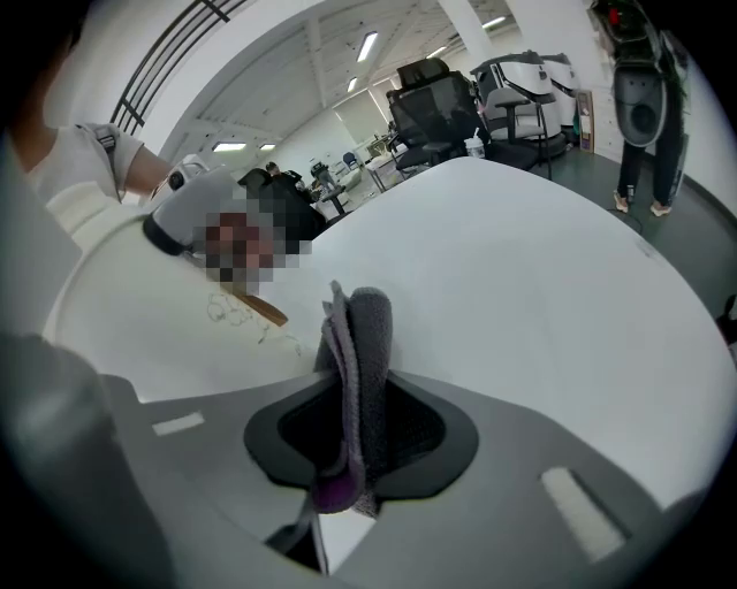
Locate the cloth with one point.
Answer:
(359, 380)

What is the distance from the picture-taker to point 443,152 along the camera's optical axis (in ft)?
2.12

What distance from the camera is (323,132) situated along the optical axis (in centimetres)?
411.5

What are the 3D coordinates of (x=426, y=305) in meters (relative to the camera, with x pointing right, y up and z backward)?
(0.049, -0.015, -0.140)

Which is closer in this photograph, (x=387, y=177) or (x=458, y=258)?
(x=458, y=258)

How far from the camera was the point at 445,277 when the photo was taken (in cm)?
14.6

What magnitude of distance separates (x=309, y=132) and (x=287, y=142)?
2.286ft

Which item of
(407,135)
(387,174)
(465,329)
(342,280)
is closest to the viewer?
(465,329)

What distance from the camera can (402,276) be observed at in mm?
173

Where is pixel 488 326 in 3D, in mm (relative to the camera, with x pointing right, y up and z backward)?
(83, -27, -104)

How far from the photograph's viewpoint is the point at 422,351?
0.12 meters

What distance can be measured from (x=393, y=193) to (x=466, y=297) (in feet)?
0.83

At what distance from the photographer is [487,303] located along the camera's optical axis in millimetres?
113

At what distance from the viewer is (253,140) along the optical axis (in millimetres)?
3162

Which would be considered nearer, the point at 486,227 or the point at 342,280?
the point at 486,227

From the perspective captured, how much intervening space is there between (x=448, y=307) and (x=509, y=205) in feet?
0.46

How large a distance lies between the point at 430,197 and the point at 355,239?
0.13m

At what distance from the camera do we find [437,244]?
173 mm
